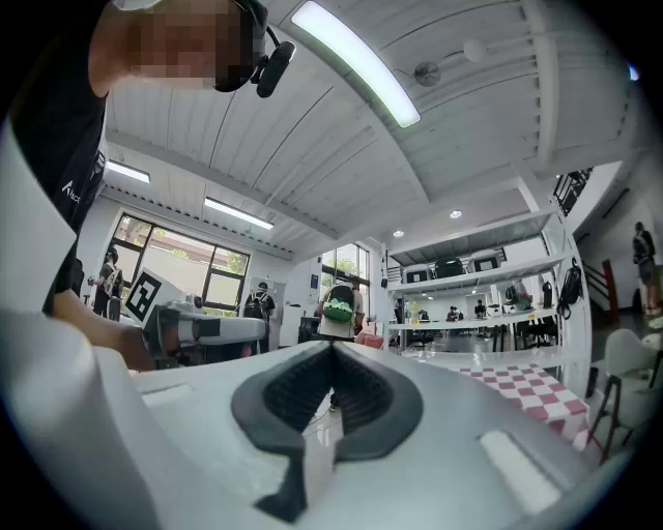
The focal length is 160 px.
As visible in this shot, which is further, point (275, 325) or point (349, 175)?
point (275, 325)

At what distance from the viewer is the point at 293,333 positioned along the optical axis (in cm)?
375.2

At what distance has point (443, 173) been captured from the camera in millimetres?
1768

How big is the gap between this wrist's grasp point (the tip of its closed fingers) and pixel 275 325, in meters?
4.033

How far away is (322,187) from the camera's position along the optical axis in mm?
2272

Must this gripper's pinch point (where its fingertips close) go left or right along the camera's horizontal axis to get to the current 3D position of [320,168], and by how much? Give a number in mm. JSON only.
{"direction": "left", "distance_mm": 156}

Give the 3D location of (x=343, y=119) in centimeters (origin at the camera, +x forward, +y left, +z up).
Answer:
(130.3, -11.6, 152.9)

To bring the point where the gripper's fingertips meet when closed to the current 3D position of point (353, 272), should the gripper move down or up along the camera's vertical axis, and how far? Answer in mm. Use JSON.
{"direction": "down", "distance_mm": 399}

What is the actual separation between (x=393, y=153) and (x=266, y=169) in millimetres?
1694

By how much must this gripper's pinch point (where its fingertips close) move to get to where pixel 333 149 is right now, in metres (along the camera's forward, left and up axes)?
(1.555, -0.014, 1.449)

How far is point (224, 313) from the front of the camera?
3407 millimetres

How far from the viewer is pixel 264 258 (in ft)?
13.651

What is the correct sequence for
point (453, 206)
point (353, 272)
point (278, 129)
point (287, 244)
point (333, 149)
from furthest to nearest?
point (353, 272) → point (287, 244) → point (453, 206) → point (333, 149) → point (278, 129)

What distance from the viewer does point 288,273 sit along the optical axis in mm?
4545

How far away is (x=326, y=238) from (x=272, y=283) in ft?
5.861

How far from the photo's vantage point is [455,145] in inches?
52.64

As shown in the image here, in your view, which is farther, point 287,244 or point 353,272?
point 353,272

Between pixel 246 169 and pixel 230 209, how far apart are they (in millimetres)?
700

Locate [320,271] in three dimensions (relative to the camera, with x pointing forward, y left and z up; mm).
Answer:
(5423, 418, -302)

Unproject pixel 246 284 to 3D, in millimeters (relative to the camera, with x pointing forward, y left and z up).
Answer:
(3785, 2285, -556)

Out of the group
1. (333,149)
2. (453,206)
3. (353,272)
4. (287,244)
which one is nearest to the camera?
(333,149)

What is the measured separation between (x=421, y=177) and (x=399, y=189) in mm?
385

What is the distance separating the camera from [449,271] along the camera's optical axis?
4.843 ft

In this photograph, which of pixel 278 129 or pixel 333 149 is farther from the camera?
pixel 333 149

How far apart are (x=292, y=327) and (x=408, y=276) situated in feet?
10.414

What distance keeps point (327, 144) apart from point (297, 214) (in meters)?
1.453

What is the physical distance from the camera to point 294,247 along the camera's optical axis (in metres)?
4.377
